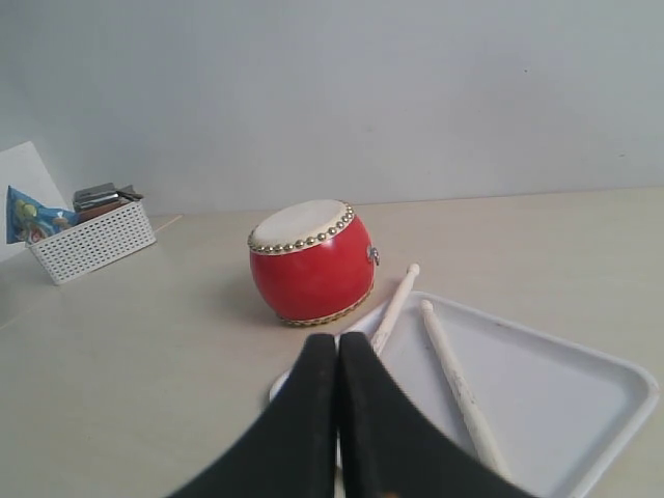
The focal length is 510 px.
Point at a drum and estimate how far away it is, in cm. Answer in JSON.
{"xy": [311, 265], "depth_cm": 51.7}
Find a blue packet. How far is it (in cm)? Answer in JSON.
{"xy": [26, 216], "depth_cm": 94.7}
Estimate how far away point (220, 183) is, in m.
1.039
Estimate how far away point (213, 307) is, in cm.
67.8
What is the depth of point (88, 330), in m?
0.731
